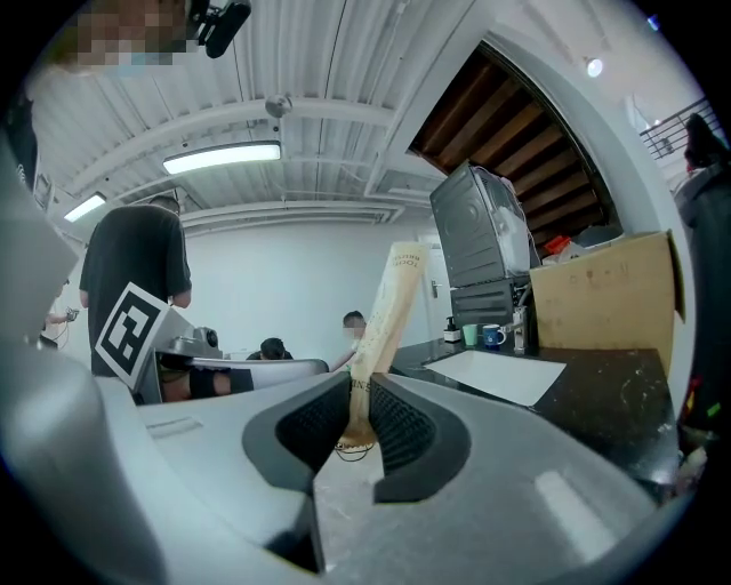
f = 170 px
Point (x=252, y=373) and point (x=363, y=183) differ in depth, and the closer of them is point (x=252, y=373).
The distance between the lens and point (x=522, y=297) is 0.78 m.
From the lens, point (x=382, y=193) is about 2.16 m away.
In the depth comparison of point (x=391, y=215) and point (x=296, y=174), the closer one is point (x=296, y=174).
